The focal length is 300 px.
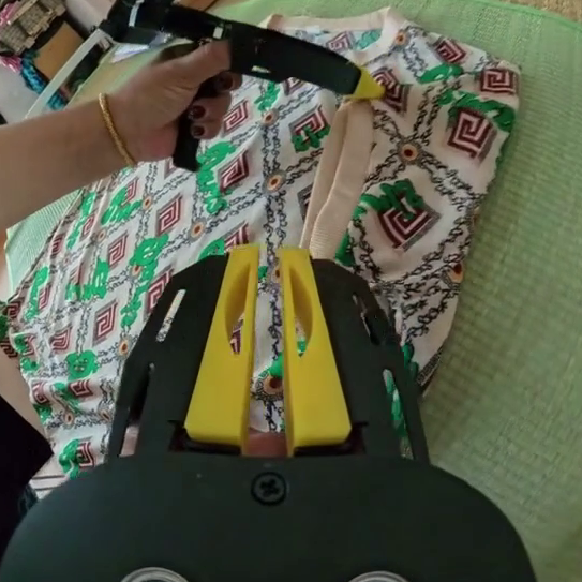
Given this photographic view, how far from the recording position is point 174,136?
197 mm

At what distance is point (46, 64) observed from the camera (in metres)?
1.321

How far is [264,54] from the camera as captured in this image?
0.527ft

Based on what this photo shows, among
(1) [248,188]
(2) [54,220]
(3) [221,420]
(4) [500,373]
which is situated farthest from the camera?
(2) [54,220]

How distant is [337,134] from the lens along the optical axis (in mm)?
226

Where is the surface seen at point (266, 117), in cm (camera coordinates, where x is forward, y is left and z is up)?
(27.7, 2.4, 17.9)

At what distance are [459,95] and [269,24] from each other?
293mm

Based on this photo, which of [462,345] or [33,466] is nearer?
[462,345]

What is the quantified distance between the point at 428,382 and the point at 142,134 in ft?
0.826

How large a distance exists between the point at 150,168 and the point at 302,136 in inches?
8.40

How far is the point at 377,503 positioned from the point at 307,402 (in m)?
0.028

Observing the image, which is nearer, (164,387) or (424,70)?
(164,387)

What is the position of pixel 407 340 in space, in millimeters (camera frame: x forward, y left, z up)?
(171, -69, -30)

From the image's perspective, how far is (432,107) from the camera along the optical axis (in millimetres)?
204

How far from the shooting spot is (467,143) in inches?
7.34

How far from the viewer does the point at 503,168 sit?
0.569 ft

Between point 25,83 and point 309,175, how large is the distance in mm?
3279

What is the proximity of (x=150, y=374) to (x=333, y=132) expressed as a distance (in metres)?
0.230

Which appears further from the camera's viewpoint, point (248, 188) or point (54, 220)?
point (54, 220)

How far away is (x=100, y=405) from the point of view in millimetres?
238

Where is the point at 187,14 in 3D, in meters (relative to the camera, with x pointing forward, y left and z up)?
(0.140, 0.068, 0.185)

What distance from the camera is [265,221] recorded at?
0.795 feet

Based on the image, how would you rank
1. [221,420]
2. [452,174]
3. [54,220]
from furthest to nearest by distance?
[54,220], [452,174], [221,420]
